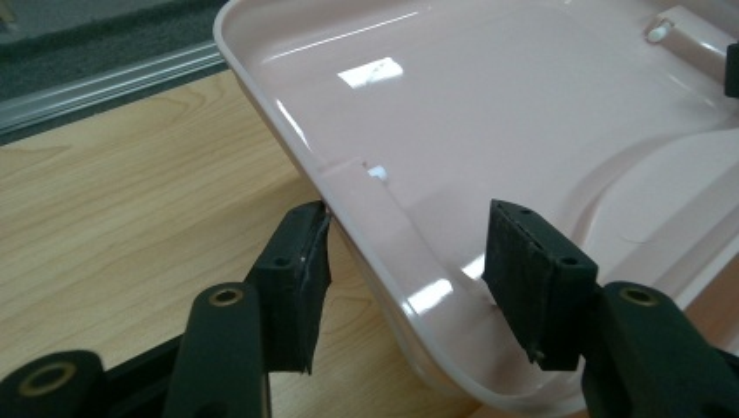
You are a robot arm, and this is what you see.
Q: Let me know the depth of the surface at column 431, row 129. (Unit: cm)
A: Roughly 14.4 cm from the viewpoint.
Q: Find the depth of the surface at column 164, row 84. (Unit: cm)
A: Around 99.6 cm.
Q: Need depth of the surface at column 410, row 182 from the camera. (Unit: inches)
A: The depth is 4.9 in.
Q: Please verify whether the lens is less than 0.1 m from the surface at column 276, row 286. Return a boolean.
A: True
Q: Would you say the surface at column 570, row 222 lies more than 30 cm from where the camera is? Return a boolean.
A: False
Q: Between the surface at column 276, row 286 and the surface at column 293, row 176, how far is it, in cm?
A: About 16.7 cm.
